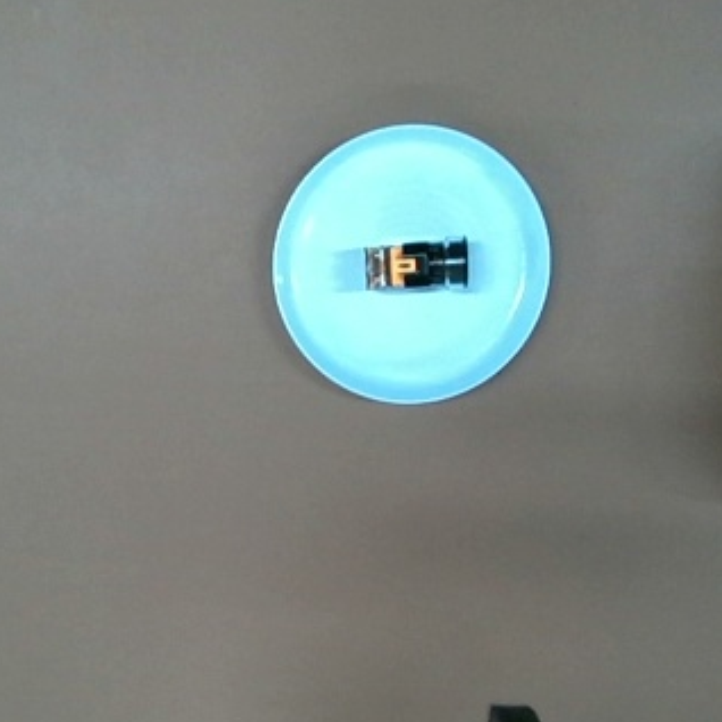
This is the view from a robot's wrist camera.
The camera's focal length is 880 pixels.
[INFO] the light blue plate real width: 18.5cm
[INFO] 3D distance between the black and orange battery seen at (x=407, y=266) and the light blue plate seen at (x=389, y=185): 6.5cm
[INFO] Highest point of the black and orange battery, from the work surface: 4.2cm
